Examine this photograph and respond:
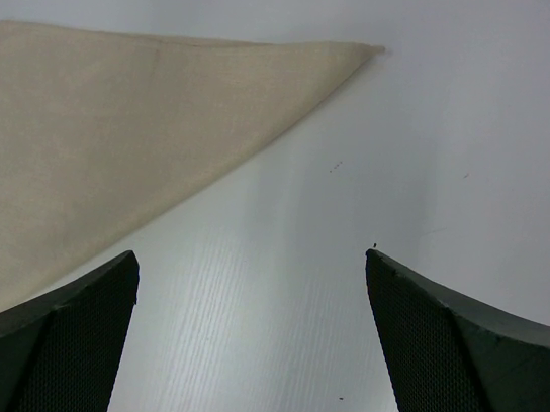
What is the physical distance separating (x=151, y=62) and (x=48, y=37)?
152 mm

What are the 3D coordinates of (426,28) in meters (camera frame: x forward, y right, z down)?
(0.358, 0.136, -0.159)

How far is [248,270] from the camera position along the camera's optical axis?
0.356 m

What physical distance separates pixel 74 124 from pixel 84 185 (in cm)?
7.3

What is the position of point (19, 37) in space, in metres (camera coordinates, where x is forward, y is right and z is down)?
(0.464, -0.314, -0.207)

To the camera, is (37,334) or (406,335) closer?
(37,334)

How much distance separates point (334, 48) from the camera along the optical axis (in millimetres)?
372

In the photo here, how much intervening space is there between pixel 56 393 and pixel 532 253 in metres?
0.333

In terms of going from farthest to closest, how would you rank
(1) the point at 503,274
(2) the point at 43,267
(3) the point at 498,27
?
(2) the point at 43,267
(3) the point at 498,27
(1) the point at 503,274

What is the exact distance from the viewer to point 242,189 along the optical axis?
14.53 inches

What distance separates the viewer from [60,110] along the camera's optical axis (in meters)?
0.431

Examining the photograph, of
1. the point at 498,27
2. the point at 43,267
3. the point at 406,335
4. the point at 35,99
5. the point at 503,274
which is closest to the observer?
the point at 406,335

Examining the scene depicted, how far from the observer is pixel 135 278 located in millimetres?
145

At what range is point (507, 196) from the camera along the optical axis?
1.054 ft

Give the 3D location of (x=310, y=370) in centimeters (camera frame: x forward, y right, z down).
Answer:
(33.0, 3.0, 13.6)

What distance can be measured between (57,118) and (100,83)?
65 mm

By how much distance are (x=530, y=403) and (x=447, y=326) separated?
2.6 centimetres

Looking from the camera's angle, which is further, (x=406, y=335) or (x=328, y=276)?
(x=328, y=276)

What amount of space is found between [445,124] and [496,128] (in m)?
0.039

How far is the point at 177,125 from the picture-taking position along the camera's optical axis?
394mm

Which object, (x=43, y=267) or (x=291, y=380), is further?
(x=43, y=267)

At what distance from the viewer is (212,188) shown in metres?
0.376

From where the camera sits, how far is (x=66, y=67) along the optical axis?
440 millimetres
